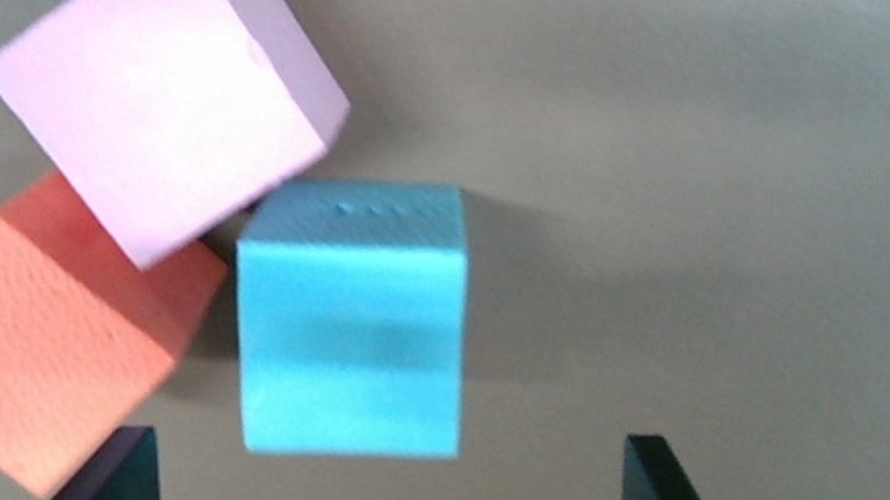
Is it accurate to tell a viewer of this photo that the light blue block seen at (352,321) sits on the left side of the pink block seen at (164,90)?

No.

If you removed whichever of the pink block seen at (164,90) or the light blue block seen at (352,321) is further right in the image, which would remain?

The pink block.

